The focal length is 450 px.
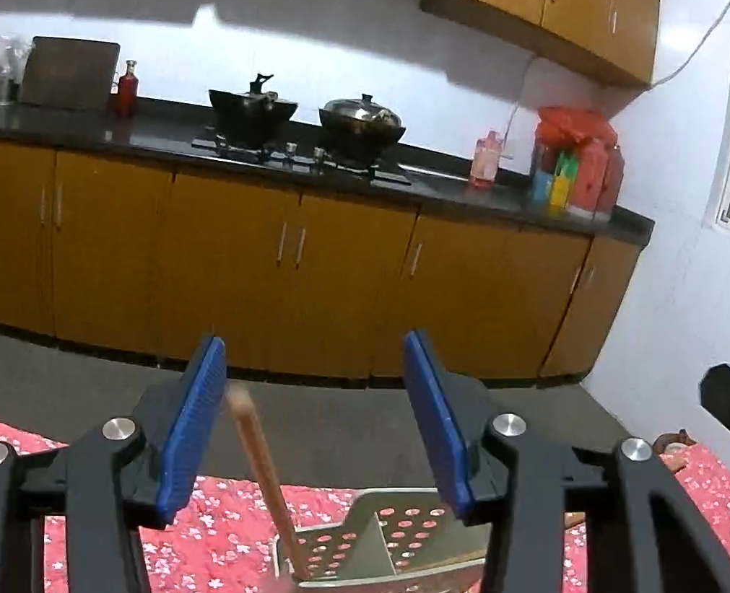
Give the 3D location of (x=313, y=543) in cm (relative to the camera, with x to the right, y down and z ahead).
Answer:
(-3.0, 16.9, 26.8)

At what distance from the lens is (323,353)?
1536 mm

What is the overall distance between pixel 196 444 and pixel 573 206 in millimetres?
2048

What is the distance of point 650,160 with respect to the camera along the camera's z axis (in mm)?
1709

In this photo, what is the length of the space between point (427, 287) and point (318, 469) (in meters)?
0.70

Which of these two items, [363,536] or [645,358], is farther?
[645,358]

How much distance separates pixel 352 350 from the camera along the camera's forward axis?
1562 millimetres

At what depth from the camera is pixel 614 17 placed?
1.46 metres

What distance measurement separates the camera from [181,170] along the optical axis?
114.4 cm

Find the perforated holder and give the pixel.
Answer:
(375, 576)

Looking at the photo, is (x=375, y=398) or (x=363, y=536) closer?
(x=363, y=536)

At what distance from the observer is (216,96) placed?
1.28 meters

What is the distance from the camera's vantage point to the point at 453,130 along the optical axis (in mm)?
1873

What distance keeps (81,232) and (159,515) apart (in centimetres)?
135.9

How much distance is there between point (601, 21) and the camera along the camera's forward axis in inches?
57.11

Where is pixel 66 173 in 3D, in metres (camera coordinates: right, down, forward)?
(-0.861, -0.332, 1.046)

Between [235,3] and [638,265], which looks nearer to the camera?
[235,3]

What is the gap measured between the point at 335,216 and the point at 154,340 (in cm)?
72.0
